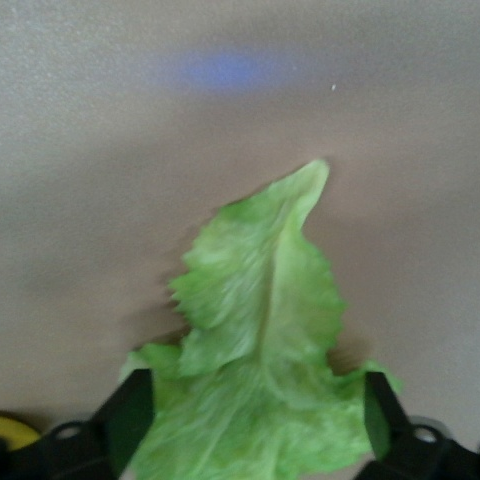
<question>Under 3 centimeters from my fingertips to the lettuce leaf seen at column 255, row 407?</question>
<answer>Yep</answer>
